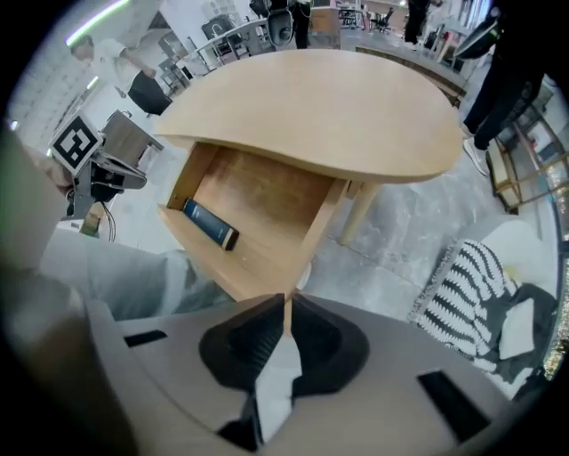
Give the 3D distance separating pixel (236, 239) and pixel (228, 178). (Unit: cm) About 13.9 cm apart.
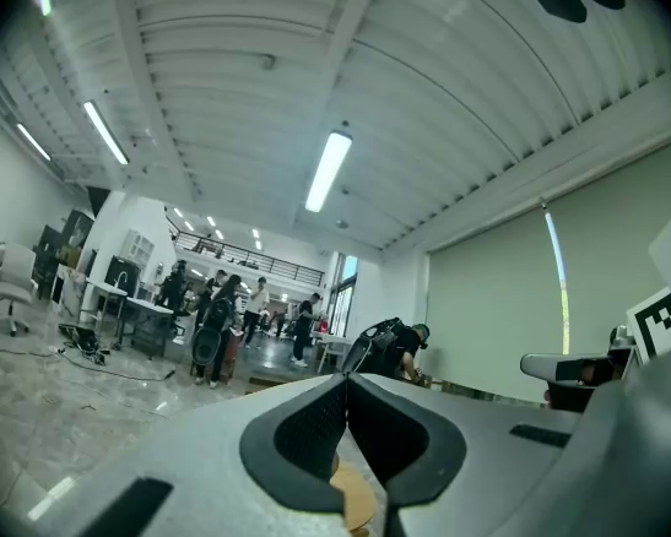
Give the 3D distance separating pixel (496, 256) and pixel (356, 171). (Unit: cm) About 184.8 cm apart.
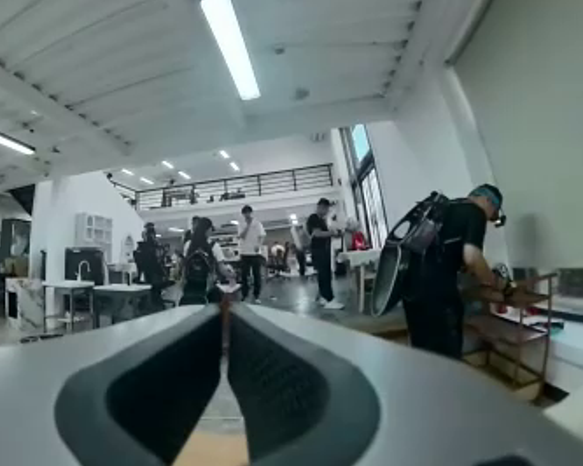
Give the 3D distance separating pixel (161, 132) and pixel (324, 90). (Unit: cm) About 221.8 cm apart.
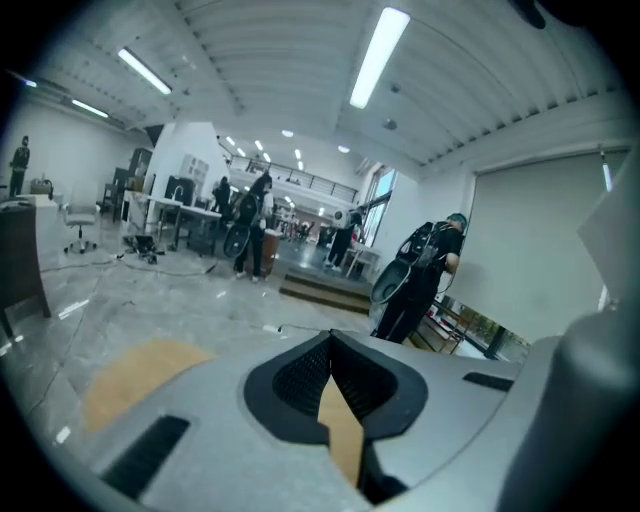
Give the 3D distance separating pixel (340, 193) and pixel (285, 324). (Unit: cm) About 437.3 cm apart.
